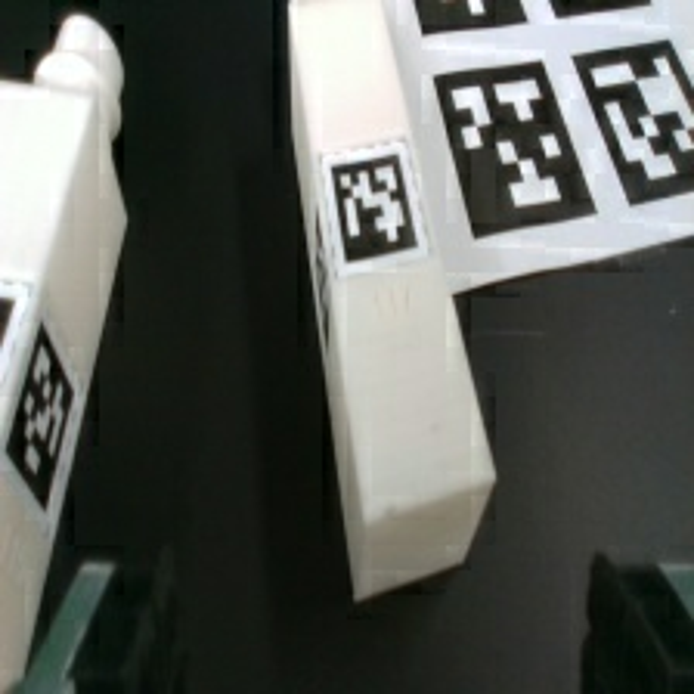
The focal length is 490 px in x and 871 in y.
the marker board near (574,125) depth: 19.1 cm.
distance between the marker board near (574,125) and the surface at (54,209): 17.7 cm.
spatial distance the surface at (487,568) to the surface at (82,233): 12.1 cm.
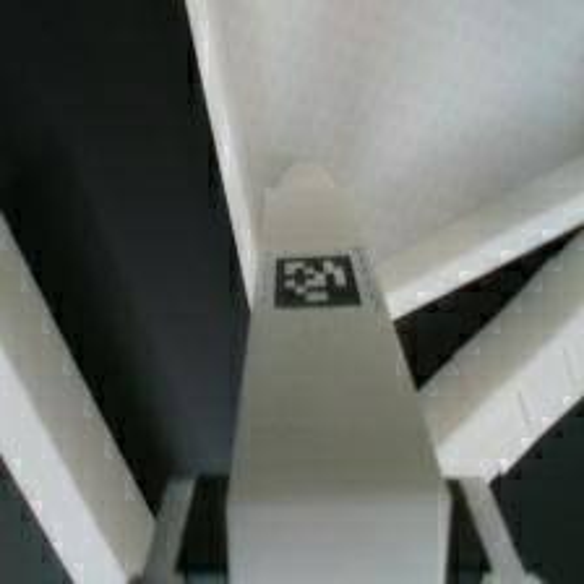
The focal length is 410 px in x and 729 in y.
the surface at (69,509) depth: 17.6 cm.
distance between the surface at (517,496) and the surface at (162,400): 18.0 cm.
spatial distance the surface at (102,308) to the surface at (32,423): 3.9 cm.
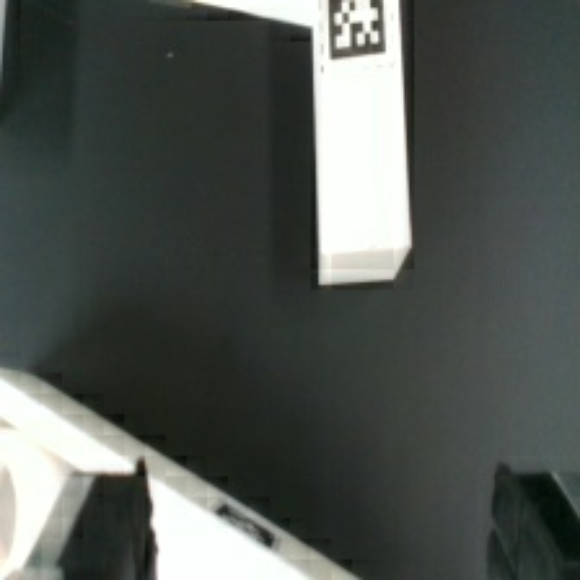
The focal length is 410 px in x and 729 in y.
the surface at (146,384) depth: 16.4 cm.
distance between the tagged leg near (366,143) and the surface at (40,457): 12.5 cm.
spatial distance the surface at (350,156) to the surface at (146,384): 9.5 cm.
